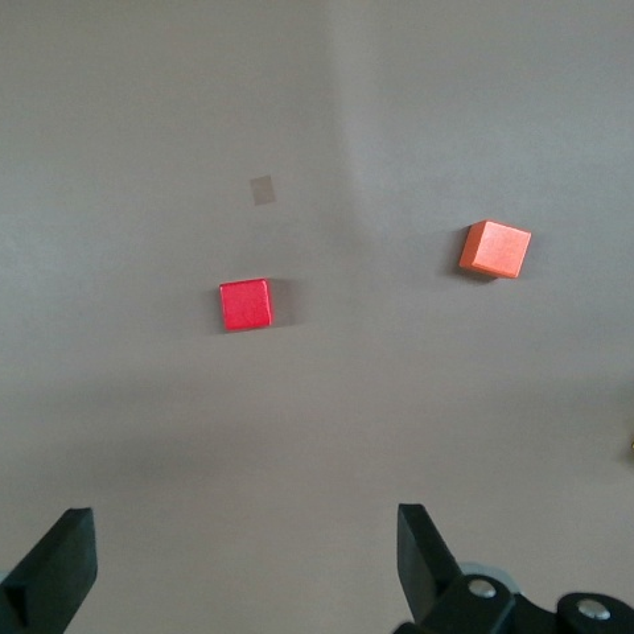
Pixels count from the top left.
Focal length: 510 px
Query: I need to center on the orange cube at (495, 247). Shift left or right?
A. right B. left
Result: A
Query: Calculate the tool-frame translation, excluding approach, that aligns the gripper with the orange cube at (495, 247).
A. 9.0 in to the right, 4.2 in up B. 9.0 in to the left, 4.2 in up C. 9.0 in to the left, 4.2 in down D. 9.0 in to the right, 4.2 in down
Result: A
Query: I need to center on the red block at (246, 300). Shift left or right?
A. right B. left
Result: B
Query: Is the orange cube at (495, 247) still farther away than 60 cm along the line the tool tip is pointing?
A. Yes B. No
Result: B
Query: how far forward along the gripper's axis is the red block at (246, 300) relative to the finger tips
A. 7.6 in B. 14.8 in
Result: B
